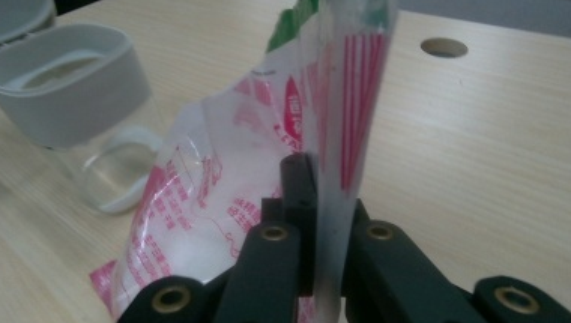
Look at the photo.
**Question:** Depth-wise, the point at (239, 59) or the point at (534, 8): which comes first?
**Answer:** point at (239, 59)

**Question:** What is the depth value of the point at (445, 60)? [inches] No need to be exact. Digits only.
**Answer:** 14

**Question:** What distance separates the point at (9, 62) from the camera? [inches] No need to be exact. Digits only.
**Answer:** 7

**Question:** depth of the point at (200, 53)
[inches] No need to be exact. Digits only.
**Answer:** 15

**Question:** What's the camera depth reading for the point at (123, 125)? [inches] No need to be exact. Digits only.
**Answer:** 8

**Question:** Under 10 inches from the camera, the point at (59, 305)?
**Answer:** yes

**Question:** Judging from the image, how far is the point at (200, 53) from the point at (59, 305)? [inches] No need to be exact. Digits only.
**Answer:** 12

